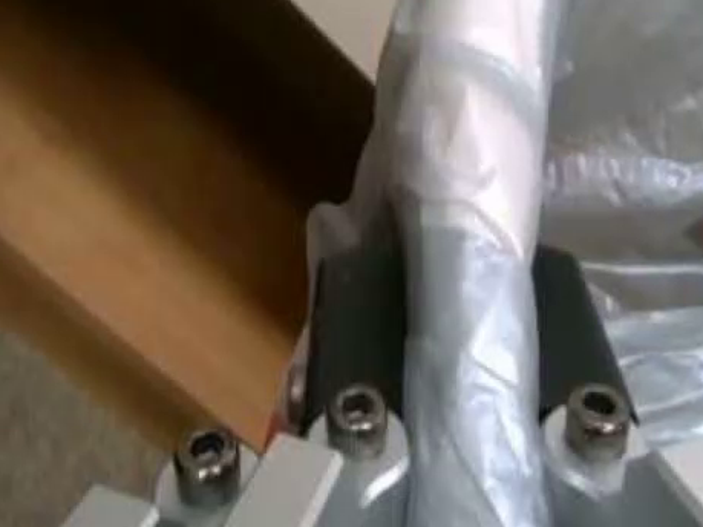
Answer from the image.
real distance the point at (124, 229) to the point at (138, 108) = 9.0 centimeters
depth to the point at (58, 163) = 49.1 centimeters
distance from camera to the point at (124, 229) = 50.0 centimeters
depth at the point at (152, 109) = 56.6 centimeters
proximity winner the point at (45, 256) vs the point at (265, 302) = The point at (45, 256)
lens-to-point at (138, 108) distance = 55.6 centimeters
